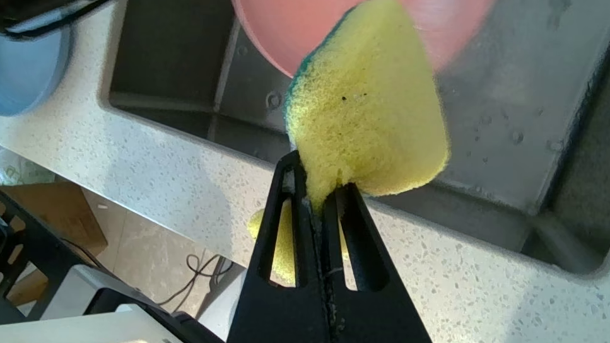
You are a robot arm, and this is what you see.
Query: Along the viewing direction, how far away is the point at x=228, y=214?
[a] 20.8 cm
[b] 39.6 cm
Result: b
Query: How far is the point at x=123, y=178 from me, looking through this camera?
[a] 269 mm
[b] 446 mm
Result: b
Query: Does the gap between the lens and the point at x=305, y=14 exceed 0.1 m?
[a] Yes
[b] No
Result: a
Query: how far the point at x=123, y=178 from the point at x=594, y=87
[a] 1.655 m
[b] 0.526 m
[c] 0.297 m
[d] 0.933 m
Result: b
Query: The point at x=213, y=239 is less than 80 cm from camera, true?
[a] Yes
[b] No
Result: a
